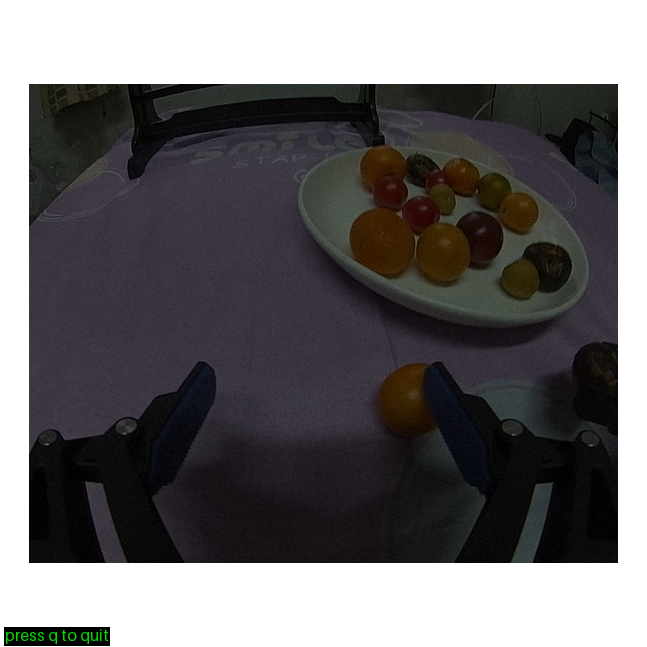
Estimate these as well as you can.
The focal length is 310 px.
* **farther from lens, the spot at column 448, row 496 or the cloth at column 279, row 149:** cloth at column 279, row 149
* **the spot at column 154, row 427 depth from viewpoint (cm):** 7.3
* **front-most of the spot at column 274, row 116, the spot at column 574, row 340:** spot at column 574, row 340
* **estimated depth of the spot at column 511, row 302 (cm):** 18.2
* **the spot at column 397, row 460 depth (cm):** 13.2
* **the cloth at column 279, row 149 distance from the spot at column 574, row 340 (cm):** 36.9
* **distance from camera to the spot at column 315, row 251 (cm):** 21.6
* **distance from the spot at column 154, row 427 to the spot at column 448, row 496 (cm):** 12.6
